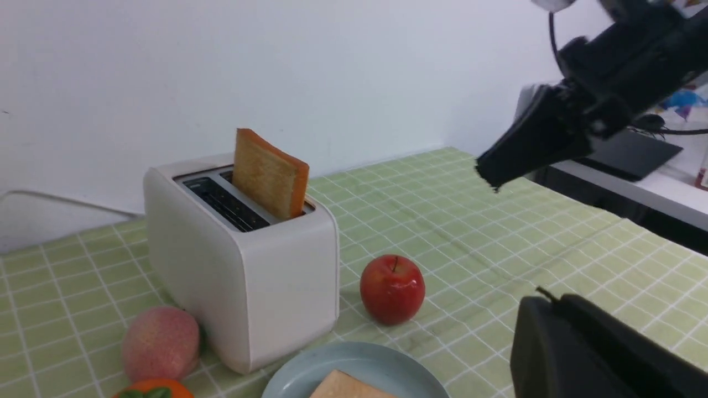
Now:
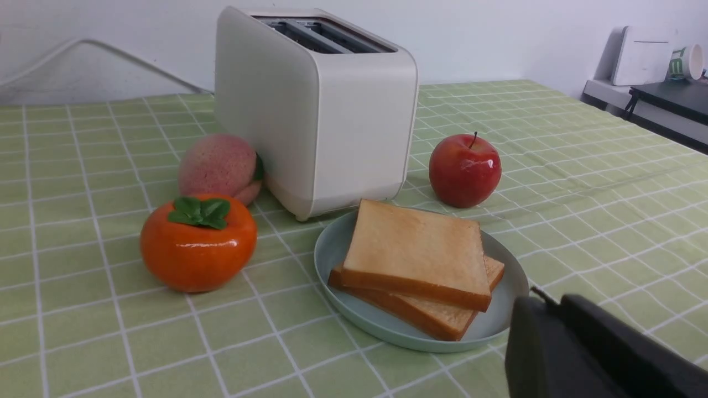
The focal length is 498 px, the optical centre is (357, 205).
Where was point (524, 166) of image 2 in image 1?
[450, 259]
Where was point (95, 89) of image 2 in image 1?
[28, 233]
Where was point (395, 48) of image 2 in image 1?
[312, 204]
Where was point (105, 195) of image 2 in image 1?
[49, 375]
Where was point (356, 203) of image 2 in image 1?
[293, 349]
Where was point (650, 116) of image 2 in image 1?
[566, 167]
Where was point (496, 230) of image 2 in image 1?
[426, 352]
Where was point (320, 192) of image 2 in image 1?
[257, 353]
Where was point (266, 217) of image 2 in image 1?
[209, 373]
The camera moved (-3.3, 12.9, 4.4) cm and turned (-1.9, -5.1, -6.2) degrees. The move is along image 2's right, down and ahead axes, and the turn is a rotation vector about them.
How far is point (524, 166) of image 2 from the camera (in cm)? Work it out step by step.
Match in image 1: (450, 259)
Lens distortion: small
Corrected for the turn = (450, 259) rotated by (1.9, 5.1, 6.2) degrees = (491, 256)
Parallax in y = 256 - 166 = 90 px
Pixels from centre = 256 - 205 = 51 px
Depth = (focal length × move down - pixels from centre × move ahead) / parallax = (498 × 12.9 - 51 × 4.4) / 90 = (6424.2 - 224.4) / 90 = 6199.8 / 90 = 68.9 cm
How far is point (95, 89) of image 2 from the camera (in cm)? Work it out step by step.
Match in image 1: (28, 233)
Lens distortion: small
Corrected for the turn = (28, 233) rotated by (1.9, 5.1, 6.2) degrees = (88, 184)
Parallax in y = 184 - 89 = 95 px
Pixels from centre = 184 - 205 = -21 px
Depth = (focal length × move down - pixels from centre × move ahead) / parallax = (498 × 12.9 - (-21) × 4.4) / 95 = (6424.2 - (-92.4)) / 95 = 6516.6 / 95 = 68.6 cm
